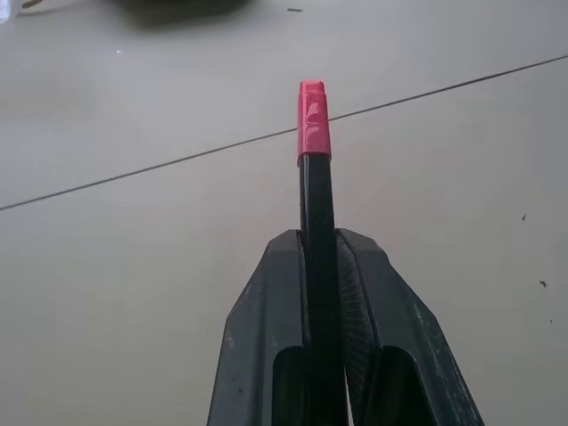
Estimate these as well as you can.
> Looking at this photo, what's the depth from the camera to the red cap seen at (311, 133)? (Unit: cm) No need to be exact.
11 cm or so.
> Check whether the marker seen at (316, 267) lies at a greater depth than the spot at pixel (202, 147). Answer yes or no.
no
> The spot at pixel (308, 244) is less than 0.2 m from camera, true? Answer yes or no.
yes
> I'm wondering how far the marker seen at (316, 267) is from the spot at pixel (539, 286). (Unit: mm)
Around 140 mm.
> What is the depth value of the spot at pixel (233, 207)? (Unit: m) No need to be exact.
0.19 m, roughly.
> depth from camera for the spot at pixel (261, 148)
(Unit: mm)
The depth is 216 mm.
